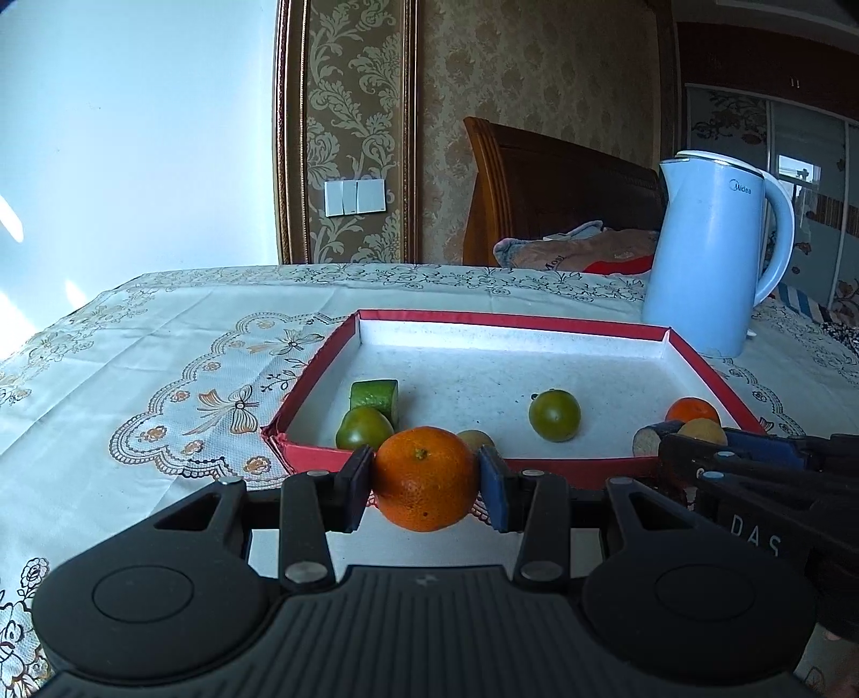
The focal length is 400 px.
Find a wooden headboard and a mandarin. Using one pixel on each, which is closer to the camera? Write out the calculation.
Wooden headboard: pixel (553, 194), depth ≈ 138.3 cm
Mandarin: pixel (426, 478), depth ≈ 13.3 cm
Compare the depths: 13.3 < 138.3
Answer: mandarin
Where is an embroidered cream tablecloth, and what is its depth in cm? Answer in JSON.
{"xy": [161, 365], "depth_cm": 33.7}
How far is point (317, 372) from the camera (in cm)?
28.6
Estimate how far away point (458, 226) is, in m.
1.288
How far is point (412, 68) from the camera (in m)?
0.908
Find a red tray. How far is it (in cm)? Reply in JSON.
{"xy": [591, 465], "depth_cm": 19.3}
